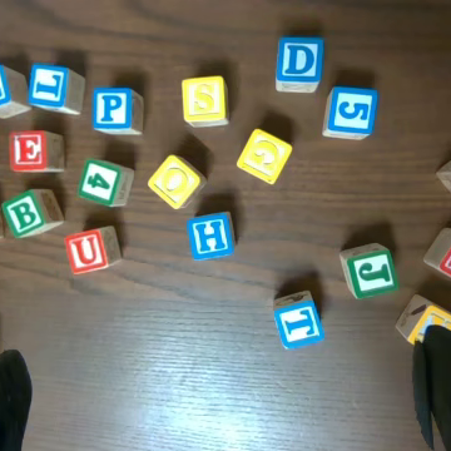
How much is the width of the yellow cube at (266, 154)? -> Maybe 29 millimeters.
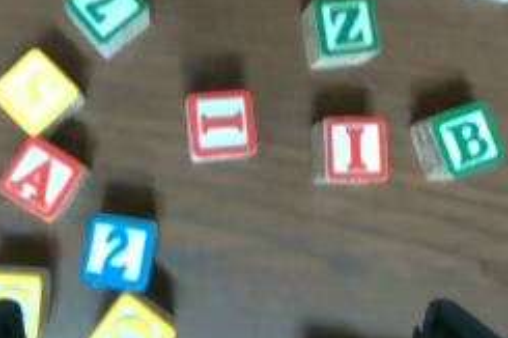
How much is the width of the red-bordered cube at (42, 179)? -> Maybe 31 millimeters.
